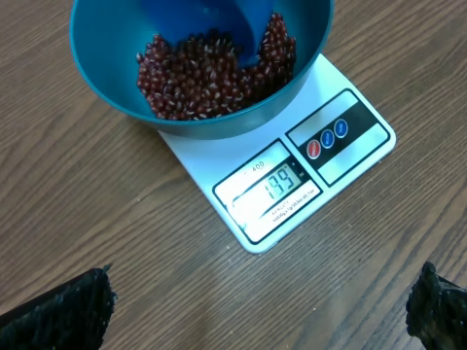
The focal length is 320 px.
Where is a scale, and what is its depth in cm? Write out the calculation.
Position in the image: (269, 173)
Endpoints: (206, 197), (355, 87)
Size in pixels = √((355 − 206)² + (197 − 87)²) = 185 px
Physical size ≈ 15.2 cm
Depth = focal length × physical size / size in pixels = 320 × 15.2 / 185 = 26.3 cm
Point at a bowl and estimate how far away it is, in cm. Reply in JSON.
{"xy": [113, 29], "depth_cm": 23.0}
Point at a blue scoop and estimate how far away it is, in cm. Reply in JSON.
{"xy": [182, 17], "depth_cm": 26.2}
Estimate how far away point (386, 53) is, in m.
0.296
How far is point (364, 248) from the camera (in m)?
0.243
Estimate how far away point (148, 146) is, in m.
0.281
